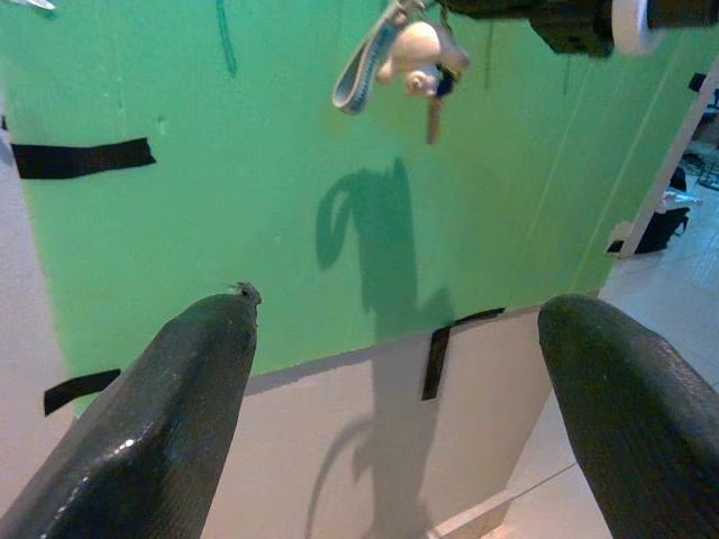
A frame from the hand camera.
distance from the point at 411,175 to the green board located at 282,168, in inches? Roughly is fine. About 4 inches, straight-line.
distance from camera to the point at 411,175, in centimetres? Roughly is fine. Looks like 36 centimetres.
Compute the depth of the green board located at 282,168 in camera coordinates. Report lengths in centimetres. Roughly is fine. I'd say 30 centimetres.
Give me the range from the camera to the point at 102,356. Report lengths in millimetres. Looks like 301 millimetres.
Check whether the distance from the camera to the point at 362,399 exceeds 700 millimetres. Nope.
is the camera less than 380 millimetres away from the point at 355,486 Nope.
